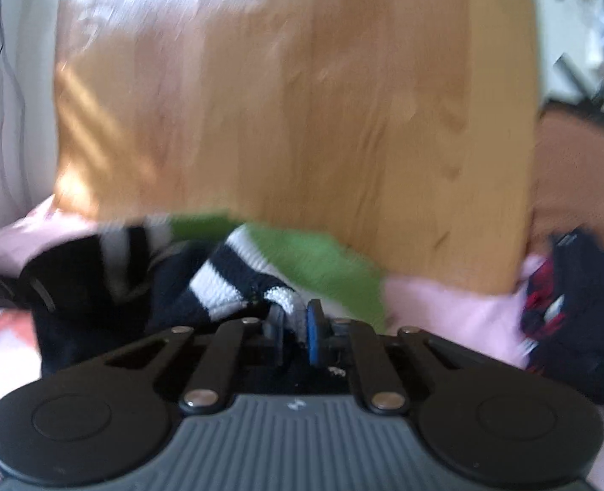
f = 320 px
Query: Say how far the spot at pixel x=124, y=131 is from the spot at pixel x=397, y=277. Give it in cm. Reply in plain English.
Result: I get 43.5 centimeters.
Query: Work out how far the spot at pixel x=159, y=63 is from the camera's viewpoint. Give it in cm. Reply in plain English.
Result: The camera is 33.8 centimeters from the spot at pixel x=159, y=63.
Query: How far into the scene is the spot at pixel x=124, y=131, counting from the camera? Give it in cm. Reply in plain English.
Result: The camera is 39.8 centimeters from the spot at pixel x=124, y=131.
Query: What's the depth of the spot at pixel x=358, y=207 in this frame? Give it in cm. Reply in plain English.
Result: Somewhere near 33.7 centimeters.
